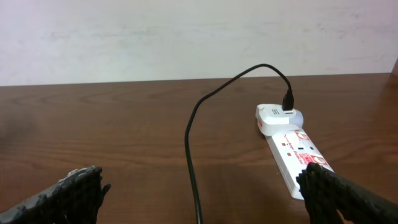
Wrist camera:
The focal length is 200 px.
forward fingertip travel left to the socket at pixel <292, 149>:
0.179 meters
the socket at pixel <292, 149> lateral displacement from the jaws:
right 0.142 meters
